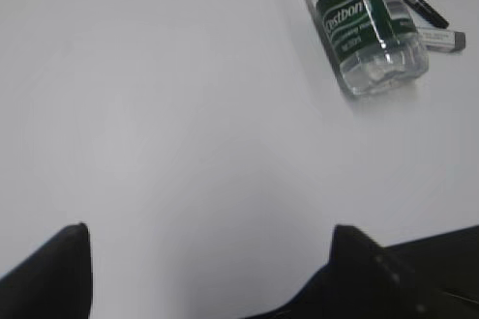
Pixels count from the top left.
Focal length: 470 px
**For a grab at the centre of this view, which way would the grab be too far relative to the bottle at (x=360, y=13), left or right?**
left

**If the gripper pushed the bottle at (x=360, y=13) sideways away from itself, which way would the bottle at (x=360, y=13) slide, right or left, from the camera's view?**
right

